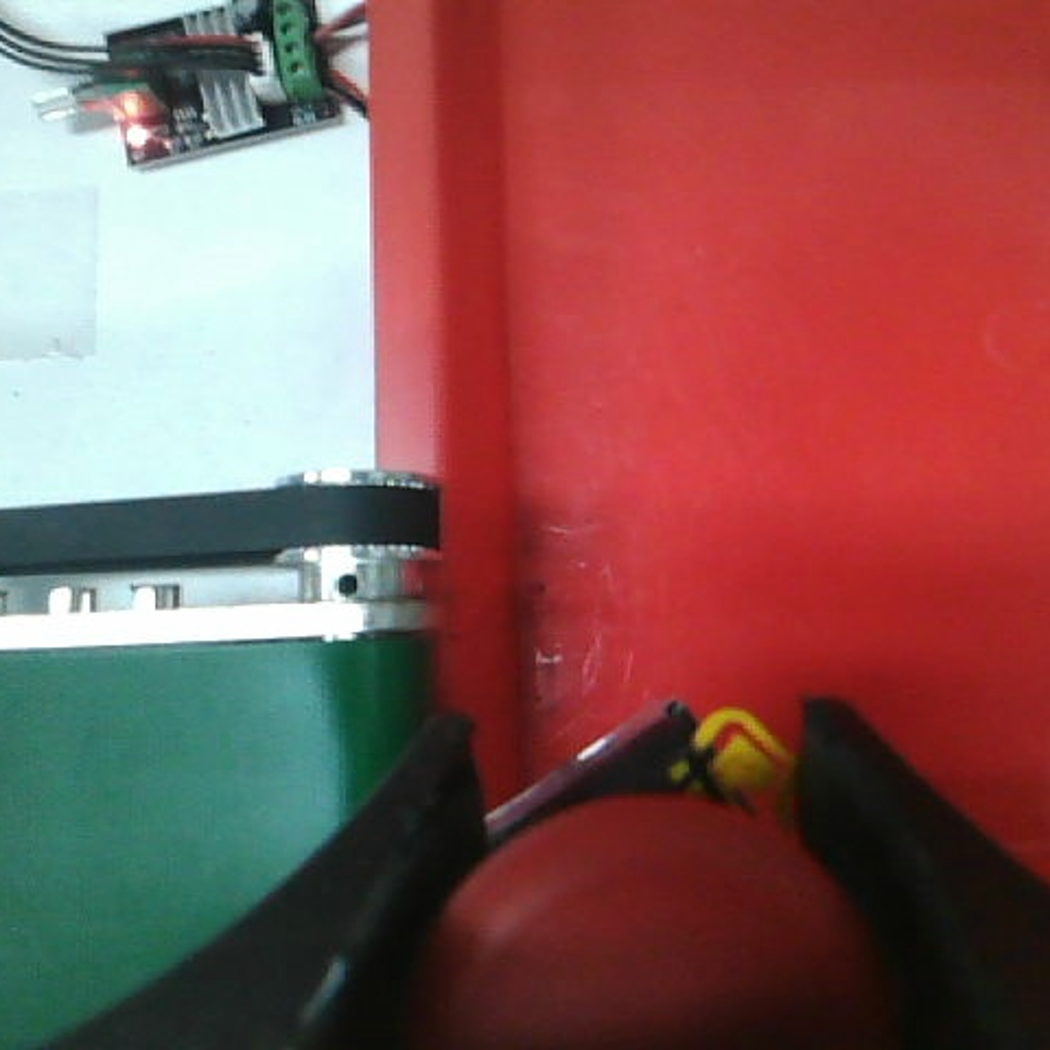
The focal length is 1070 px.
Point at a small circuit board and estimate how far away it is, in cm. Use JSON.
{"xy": [178, 114], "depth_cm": 25.1}
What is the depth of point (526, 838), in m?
0.089
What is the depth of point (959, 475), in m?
0.237
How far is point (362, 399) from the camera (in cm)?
24.5
